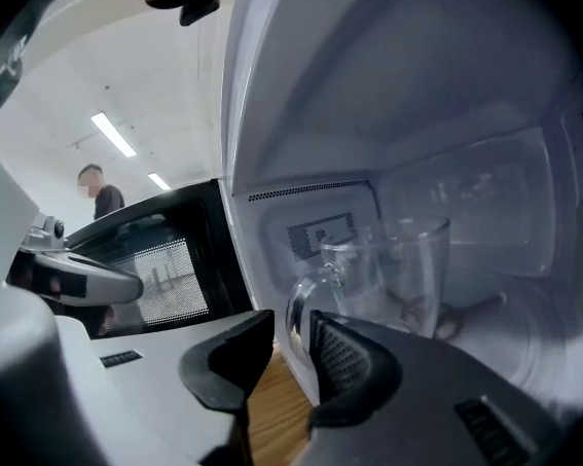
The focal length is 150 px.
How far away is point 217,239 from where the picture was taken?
193mm

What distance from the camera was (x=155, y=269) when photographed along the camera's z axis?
0.181 meters

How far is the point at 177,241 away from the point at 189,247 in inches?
0.77

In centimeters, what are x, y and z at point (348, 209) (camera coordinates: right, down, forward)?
(10.0, -4.2, 26.6)

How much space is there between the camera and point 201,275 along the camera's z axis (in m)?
0.197

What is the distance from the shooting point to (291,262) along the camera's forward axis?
21.9cm

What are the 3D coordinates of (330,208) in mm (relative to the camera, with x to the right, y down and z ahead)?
(64, -41, 250)

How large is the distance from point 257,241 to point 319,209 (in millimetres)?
107

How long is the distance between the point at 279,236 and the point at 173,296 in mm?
185

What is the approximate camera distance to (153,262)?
179 mm

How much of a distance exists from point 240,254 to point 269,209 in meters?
0.072

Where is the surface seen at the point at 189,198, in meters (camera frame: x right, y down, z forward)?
(-0.131, -0.045, 0.178)

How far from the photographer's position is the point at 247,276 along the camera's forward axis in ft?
0.653

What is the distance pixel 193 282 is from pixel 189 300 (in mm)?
32

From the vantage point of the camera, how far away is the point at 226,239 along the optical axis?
19.4 cm

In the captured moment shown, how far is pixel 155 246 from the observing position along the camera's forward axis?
6.97 inches

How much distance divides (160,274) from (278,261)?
0.174m

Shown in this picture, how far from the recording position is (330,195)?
0.820 feet
